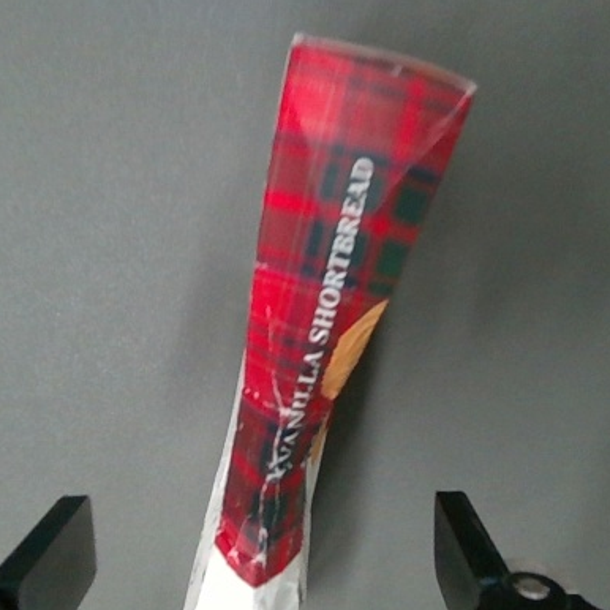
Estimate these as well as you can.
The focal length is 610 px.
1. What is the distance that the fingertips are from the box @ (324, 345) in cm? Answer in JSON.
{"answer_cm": 6.3}
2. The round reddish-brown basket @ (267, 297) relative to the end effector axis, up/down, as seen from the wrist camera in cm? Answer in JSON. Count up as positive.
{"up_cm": null}
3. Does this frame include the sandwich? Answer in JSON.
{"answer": false}
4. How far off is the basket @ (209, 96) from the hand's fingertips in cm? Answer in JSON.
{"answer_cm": null}
